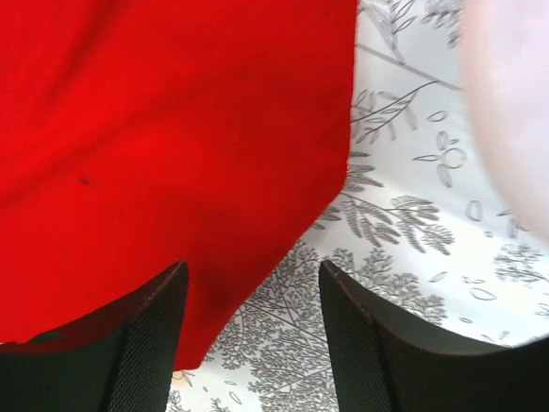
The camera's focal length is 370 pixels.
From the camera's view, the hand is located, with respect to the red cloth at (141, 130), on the right.
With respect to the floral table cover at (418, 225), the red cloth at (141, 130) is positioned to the left in the frame.
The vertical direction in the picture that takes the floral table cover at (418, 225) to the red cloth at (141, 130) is up.
